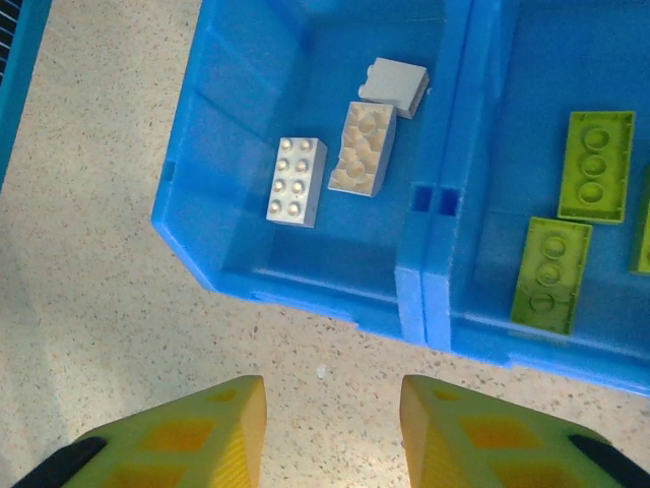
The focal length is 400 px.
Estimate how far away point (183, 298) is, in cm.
34.7
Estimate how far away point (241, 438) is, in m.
0.071
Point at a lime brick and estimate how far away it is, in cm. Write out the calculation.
Position in the image: (599, 139)
Opposite edges: (590, 221), (602, 112)
Size in the image = sqrt((602 - 590)^2 + (221 - 112)^2) = 110 px
True size: about 6.4 cm
Distance = focal length * true size / size in the image = 400 * 6.4 / 110 = 23.3 cm
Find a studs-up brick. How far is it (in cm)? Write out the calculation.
Position in the image: (295, 197)
Opposite edges: (289, 224), (304, 138)
Size in the image = sqrt((304 - 289)^2 + (224 - 138)^2) = 87 px
True size: about 6.3 cm
Distance = focal length * true size / size in the image = 400 * 6.3 / 87 = 29.0 cm
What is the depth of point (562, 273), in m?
0.224
